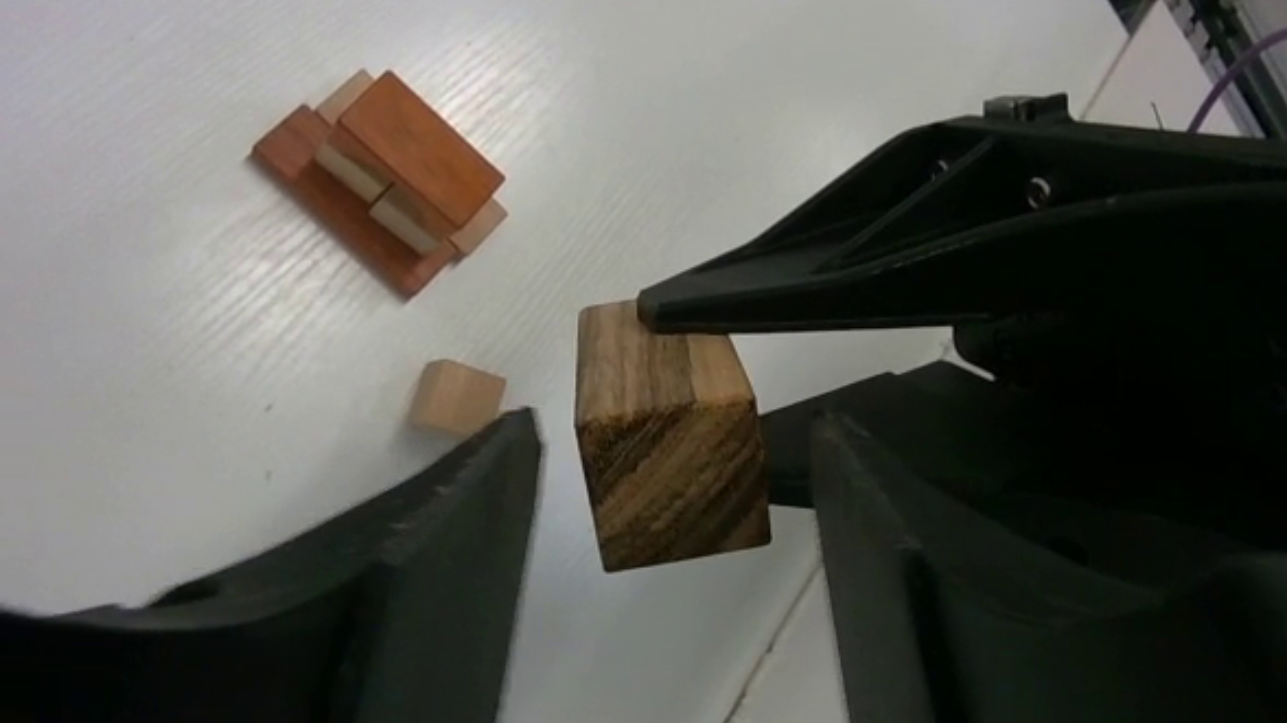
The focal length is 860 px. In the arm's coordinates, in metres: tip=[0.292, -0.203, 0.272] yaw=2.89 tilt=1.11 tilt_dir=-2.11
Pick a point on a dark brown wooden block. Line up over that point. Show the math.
Dark brown wooden block: pixel (664, 404)
Going straight down, the gripper lands at: (669, 430)
Error right in the picture ≈ -0.006 m
Error up in the picture ≈ 0.004 m
Picture right, in the arm's axes = (cos(yaw), sin(yaw)) = (cos(2.89), sin(2.89)) = (-0.969, 0.249)
Picture up, in the arm's axes = (-sin(yaw), cos(yaw)) = (-0.249, -0.969)
Move = error right * picture right + error up * picture up = -0.006 * (-0.969, 0.249) + 0.004 * (-0.249, -0.969) = (0.005, -0.005) m
New position = tip + move = (0.292, -0.203) + (0.005, -0.005) = (0.297, -0.208) m
Distance to move = sqrt(0.005^2 + (-0.005)^2) = 0.007 m
Lined up already (within 0.02 m)? 0.007 < 0.02, so yes
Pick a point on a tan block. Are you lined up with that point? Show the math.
Tan block: pixel (460, 397)
Going straight down, the gripper lands at: (669, 430)
Error right in the picture ≈ 0.023 m, after correcting for the viewing angle (in raw pixels, the point is left of the landing spot)
Error up in the picture ≈ 0.022 m
Picture right, in the arm's axes = (cos(yaw), sin(yaw)) = (cos(2.89), sin(2.89)) = (-0.969, 0.249)
Picture up, in the arm's axes = (-sin(yaw), cos(yaw)) = (-0.249, -0.969)
Move = error right * picture right + error up * picture up = 0.023 * (-0.969, 0.249) + 0.022 * (-0.249, -0.969) = (-0.028, -0.016) m
New position = tip + move = (0.292, -0.203) + (-0.028, -0.016) = (0.264, -0.219) m
Distance to move = sqrt((-0.028)^2 + (-0.016)^2) = 0.032 m
Lined up (within 0.02 m)? 0.032 >= 0.02, so no
